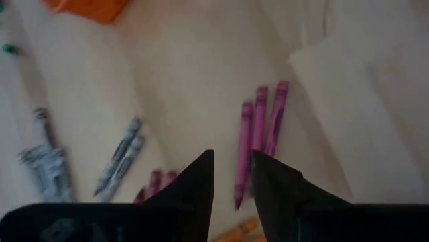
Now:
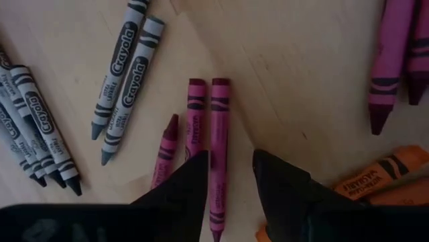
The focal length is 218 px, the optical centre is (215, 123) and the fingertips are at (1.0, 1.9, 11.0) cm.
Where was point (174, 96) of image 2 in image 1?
[144, 177]
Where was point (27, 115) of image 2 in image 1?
[57, 176]
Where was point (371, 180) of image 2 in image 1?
[232, 236]
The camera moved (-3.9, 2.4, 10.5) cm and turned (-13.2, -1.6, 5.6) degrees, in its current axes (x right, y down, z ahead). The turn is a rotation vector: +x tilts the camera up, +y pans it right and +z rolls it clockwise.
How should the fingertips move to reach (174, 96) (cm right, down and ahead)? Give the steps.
Match in image 1: (144, 177)
Lens distortion: small
Without the rotation = (144, 177) rotated by (13.2, 1.6, -5.6) degrees = (156, 132)
Shift in y = 132 - 96 = 36 px
Pixels from centre = 132 - 123 = 9 px
Depth = (focal length × move down - pixels from centre × move ahead) / shift = (218 × 2.4 - 9 × 10.5) / 36 = (523.2 - 94.5) / 36 = 428.7 / 36 = 11.9 cm
Right of the camera = (x - centre x) × depth / focal length = (174 - 215) × 11.9 / 218 = -2.2 cm
Down from the camera = (y - centre y) × depth / focal length = (96 - 123) × 11.9 / 218 = -1.5 cm
From the fingertips = (right, down, depth) - fingertips = (-2.2, -1.5, 11.9) - (1.0, 1.9, 11.0) = (-3.2, -3.4, 0.9) cm
Between the fingers? no
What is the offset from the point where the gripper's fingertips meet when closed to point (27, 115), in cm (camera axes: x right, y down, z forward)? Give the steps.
Match in image 1: (57, 176)
Lens distortion: small
Without the rotation = (57, 176) rotated by (13.2, 1.6, -5.6) degrees = (75, 138)
Shift in x = 75 - 27 = 48 px
Pixels from centre = 75 - 215 = -140 px
Depth = (focal length × move right - pixels from centre × move ahead) / shift = (218 × (-3.9) - (-140) × 10.5) / 48 = (-850.2 - (-1470)) / 48 = 619.8 / 48 = 12.9 cm
Right of the camera ≈ -11.3 cm
Down from the camera ≈ -0.5 cm
From the fingertips = (right, down, depth) - fingertips = (-11.3, -0.5, 12.9) - (1.0, 1.9, 11.0) = (-12.3, -2.4, 1.9) cm
Between the fingers? no
